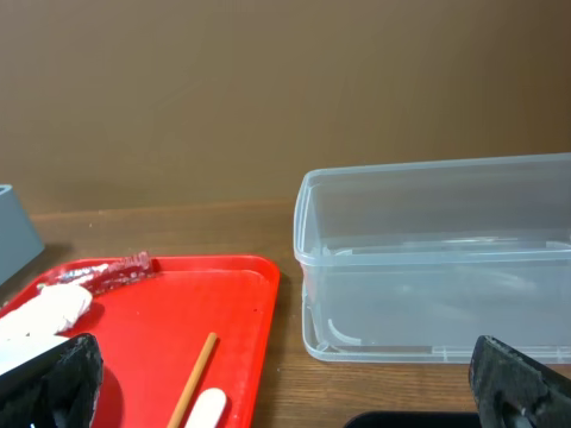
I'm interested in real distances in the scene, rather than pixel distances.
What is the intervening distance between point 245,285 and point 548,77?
47.5cm

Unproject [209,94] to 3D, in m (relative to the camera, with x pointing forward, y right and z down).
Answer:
(0.566, -0.111, -0.176)

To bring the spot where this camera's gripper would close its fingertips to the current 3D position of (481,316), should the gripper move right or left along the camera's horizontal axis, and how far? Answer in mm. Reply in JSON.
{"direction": "right", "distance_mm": 152}

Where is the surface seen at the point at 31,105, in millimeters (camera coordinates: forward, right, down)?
(605, -402, -172)

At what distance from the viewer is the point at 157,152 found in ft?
2.029

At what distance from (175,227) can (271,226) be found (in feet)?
0.489

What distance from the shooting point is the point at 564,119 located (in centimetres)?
52.4

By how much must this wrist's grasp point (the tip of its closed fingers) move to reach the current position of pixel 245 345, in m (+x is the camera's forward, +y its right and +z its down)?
(0.250, -0.035, 0.083)

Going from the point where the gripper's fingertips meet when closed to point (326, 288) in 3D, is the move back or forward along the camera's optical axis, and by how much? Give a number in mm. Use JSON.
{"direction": "forward", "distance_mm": 204}

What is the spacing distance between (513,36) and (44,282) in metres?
0.655

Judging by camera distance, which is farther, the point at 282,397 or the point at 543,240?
the point at 543,240

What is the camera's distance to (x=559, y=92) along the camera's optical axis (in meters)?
0.509

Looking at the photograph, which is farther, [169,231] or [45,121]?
[45,121]

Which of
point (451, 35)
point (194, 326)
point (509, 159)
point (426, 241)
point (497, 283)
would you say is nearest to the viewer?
point (497, 283)

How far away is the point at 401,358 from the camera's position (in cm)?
31.4

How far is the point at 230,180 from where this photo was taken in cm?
62.7

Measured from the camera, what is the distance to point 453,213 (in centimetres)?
43.7

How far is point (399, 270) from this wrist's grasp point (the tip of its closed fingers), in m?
0.200

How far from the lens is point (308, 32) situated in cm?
51.2

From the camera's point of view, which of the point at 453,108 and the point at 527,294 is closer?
the point at 527,294

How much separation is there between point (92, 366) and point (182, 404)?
22.9 cm

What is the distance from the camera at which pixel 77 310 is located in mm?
379

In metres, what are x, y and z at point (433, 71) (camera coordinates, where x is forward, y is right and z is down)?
(0.516, 0.199, -0.191)

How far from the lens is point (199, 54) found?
540mm

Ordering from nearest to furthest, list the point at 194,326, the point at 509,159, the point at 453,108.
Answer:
the point at 194,326, the point at 509,159, the point at 453,108

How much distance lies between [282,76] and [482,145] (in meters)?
0.304

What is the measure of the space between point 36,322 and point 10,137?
0.413 m
